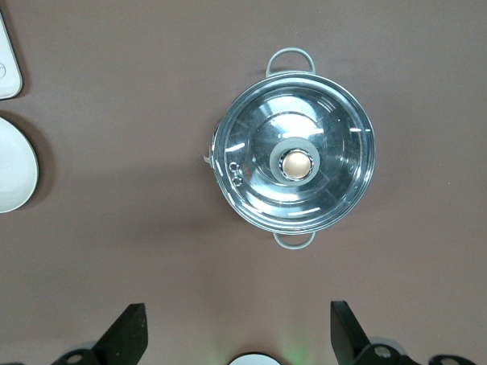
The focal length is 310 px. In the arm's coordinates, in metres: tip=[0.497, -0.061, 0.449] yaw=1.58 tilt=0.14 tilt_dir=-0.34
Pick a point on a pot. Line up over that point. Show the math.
Pot: at (292, 150)
Going straight down, the gripper lands at: (261, 174)
Error right in the image: about 0.044 m
Error up in the image: about 0.053 m
Image right, in the arm's axes = (cos(yaw), sin(yaw)) = (cos(1.58), sin(1.58)) = (-0.009, 1.000)
Image up, in the arm's axes = (-sin(yaw), cos(yaw)) = (-1.000, -0.009)
Move = error right * image right + error up * image up = 0.044 * (-0.009, 1.000) + 0.053 * (-1.000, -0.009) = (-0.053, 0.044) m
Goal = tip + move = (0.497, -0.061) + (-0.053, 0.044) = (0.444, -0.017) m
Distance to move = sqrt((-0.053)^2 + 0.044^2) = 0.069 m
Lined up before the move (within 0.02 m)? 0.069 >= 0.02, so no
